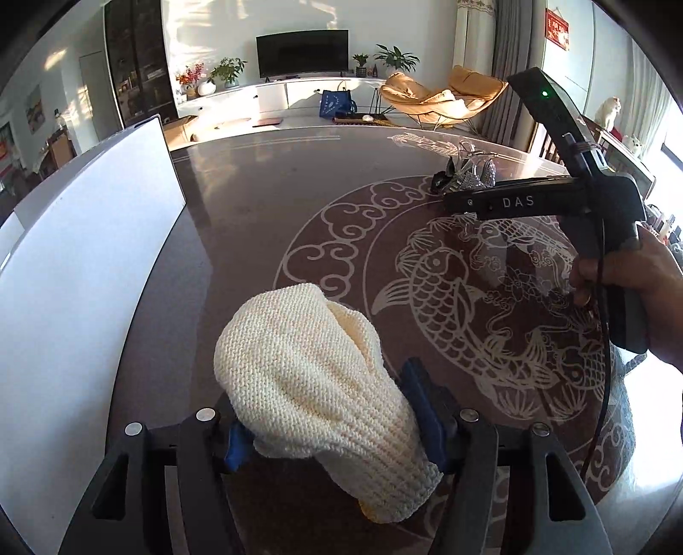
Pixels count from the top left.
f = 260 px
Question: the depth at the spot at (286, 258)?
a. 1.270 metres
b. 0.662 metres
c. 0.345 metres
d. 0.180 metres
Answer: d

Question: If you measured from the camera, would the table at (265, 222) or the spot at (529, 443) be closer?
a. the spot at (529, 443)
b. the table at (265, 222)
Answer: a

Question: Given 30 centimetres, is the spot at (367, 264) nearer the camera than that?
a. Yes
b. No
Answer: a

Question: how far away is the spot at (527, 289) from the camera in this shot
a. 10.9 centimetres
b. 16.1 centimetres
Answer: b

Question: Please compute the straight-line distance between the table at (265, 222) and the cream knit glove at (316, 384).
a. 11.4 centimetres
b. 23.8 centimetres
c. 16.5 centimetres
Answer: c

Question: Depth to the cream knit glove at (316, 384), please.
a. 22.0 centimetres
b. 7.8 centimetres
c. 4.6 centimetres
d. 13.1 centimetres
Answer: b

